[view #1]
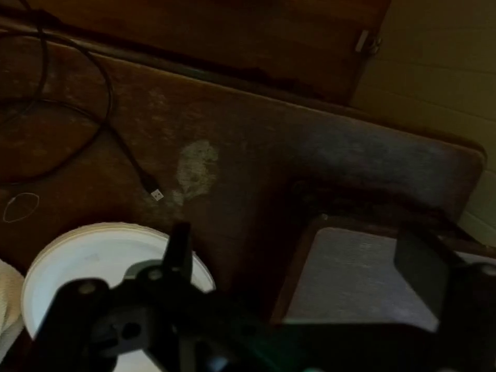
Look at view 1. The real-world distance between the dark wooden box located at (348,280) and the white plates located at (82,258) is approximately 33.0 centimeters.
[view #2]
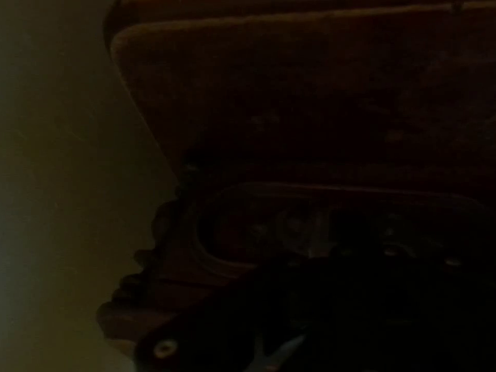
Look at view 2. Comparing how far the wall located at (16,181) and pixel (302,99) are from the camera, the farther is the wall located at (16,181).
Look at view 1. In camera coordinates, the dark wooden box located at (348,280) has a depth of 45.4 centimeters.
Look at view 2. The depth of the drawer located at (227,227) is 22.0 centimeters.
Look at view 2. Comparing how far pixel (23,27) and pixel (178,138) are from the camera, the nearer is pixel (178,138).
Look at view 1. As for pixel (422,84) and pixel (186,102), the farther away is pixel (422,84).
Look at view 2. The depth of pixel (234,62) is 19.5 centimeters.
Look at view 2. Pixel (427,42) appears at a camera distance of 15.7 centimeters.
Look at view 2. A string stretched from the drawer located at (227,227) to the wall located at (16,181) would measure 22.2 centimeters.
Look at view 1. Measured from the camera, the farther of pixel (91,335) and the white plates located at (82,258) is the white plates located at (82,258).
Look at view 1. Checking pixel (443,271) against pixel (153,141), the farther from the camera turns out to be pixel (153,141).
